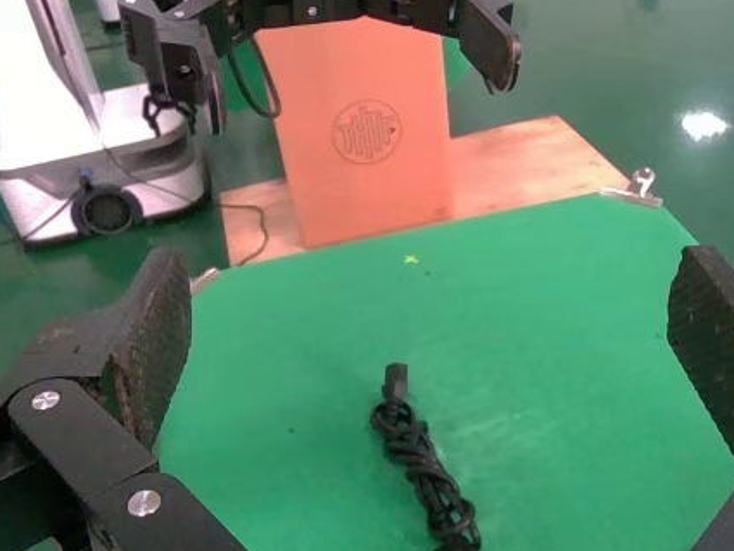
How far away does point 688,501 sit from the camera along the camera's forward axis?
1.939ft

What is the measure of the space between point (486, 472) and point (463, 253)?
0.316m

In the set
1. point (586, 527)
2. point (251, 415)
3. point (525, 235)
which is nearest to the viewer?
point (586, 527)

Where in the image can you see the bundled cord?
(420, 460)

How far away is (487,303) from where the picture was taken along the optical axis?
80.5 centimetres

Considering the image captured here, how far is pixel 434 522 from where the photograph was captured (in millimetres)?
585

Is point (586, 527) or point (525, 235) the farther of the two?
point (525, 235)

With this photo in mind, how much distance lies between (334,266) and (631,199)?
0.387 metres

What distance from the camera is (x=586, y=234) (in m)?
0.896

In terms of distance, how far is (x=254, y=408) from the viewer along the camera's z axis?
715mm

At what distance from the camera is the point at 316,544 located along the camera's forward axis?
0.592 m

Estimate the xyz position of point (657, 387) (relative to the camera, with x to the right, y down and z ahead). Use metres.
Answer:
(0.266, 0.103, 0.690)

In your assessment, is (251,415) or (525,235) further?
(525,235)

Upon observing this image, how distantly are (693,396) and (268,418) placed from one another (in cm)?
38.5

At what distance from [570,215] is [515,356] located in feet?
0.886

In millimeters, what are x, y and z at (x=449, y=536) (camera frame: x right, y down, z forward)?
(62, 193, 568)

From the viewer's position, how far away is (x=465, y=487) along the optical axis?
619 millimetres

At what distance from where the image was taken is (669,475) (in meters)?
0.612
